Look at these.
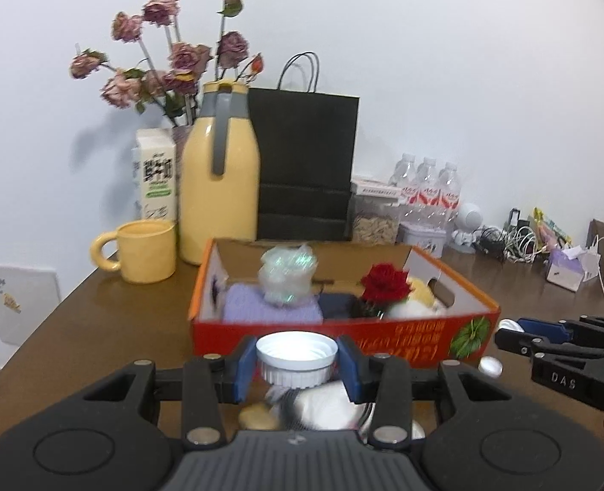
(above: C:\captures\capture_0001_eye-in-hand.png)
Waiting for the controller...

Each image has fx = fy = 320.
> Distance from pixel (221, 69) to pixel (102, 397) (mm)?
That's roughly 595 mm.
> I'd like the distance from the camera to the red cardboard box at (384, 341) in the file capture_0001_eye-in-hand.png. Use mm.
Looks like 282 mm.
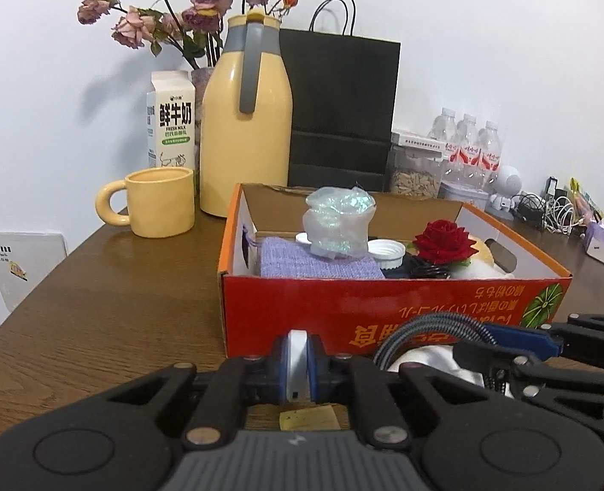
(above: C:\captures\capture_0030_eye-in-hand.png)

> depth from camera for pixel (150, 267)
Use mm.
320 mm.
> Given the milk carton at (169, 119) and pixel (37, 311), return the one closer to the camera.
Closer: pixel (37, 311)
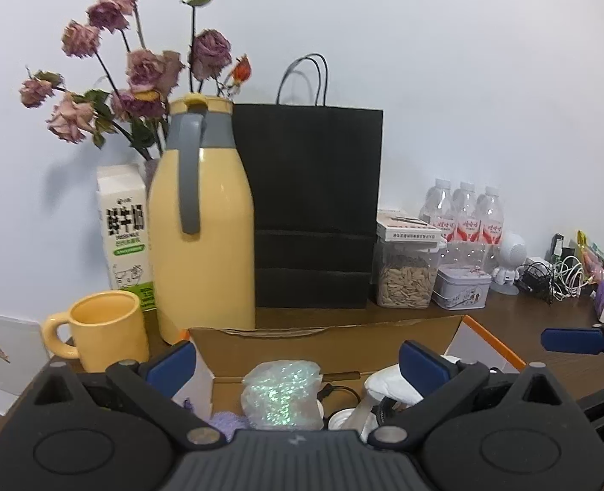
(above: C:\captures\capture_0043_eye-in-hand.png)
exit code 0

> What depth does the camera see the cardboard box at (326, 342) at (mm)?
Approximately 330 mm.
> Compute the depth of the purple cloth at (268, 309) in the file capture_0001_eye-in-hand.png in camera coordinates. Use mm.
Somewhere near 320 mm.
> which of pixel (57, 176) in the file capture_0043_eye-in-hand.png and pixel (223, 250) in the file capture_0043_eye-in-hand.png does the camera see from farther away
That would be pixel (57, 176) in the file capture_0043_eye-in-hand.png.
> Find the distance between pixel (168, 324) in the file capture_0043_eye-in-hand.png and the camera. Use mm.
It's roughly 376 mm from the lens.
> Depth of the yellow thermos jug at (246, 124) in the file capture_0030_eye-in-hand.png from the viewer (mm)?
Close to 410 mm.
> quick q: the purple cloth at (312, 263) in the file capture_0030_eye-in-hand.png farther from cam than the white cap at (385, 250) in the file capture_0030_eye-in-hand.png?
nope
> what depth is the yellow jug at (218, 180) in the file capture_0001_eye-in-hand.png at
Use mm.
486 mm or so.
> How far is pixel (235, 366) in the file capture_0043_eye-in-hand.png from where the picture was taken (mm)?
Approximately 324 mm.
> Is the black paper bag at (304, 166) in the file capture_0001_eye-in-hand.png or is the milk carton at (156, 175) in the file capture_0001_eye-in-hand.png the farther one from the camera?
The black paper bag is the farther one.
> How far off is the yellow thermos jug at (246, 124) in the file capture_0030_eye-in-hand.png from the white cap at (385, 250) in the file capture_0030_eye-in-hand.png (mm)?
Roughly 255 mm in a straight line.
